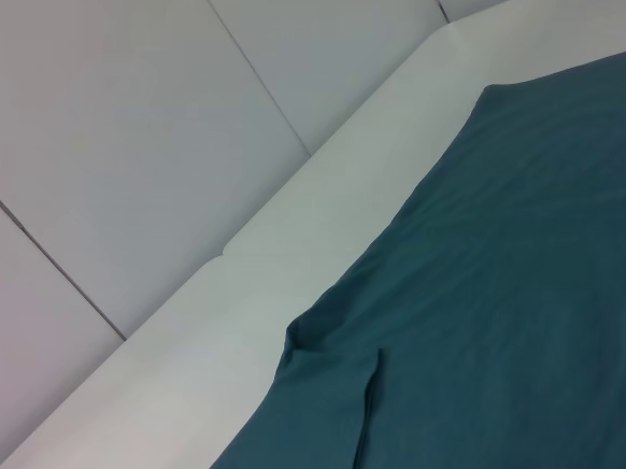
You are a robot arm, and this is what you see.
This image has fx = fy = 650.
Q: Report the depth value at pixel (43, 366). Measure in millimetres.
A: roughly 768 millimetres
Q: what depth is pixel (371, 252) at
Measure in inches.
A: roughly 23.6 inches
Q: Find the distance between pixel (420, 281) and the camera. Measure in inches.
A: roughly 20.4 inches
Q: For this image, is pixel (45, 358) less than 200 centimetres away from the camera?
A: yes
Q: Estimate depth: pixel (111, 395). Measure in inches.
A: roughly 27.4 inches
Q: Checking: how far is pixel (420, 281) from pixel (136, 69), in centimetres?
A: roughly 49.2 centimetres
